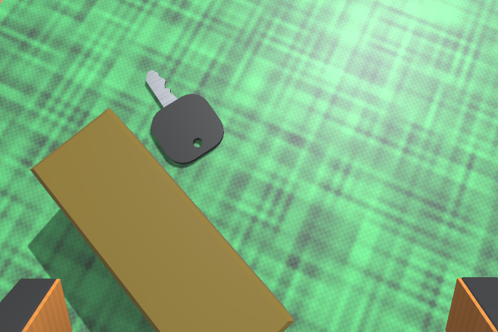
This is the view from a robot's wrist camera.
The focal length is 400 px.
The block: lateral and vertical shift needed to align the TCP, in cm? Answer: Move 3.1 cm left and 1.0 cm up to align with the block.
Project the fingertip-to-key vector onto the approach axis: how long is it, in cm? Answer: Something like 7.4 cm.
What is the projected distance from the fingertips to the block along the approach direction, in cm? Answer: Approx. 1.6 cm.
Is the gripper's aim off the key by no more than 3 cm? Answer: no
Please tell me if, in the camera image, the end effector must shift up or down to be aimed at the point at x=23, y=45. Answer: Go up.
After a 4.4 cm push forward along its pointing axis, is the end effector still shy of the point at x=23, y=45? Answer: yes
how far is the point at x=23, y=45 off the gripper centerline, left or right, in cm? Answer: Something like 10.6 cm left.
